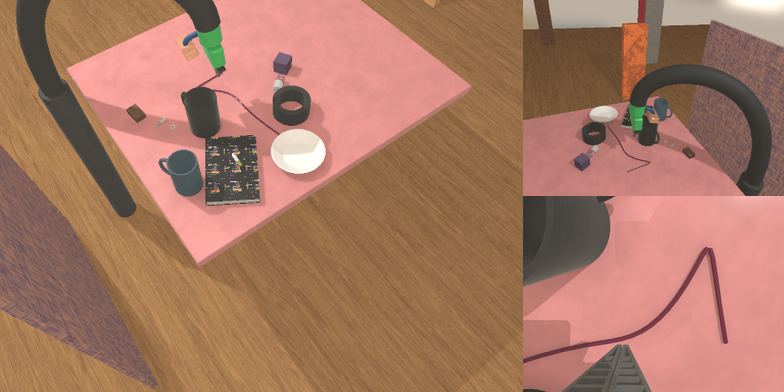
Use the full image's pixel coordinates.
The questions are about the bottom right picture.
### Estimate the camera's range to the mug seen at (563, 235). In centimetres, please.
9.4 centimetres

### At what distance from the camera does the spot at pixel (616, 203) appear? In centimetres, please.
18.1 centimetres

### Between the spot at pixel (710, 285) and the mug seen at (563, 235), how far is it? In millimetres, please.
150 millimetres

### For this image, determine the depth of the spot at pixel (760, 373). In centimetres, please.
22.8 centimetres

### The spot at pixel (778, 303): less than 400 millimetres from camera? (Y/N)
Y

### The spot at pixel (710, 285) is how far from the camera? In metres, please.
0.201 metres

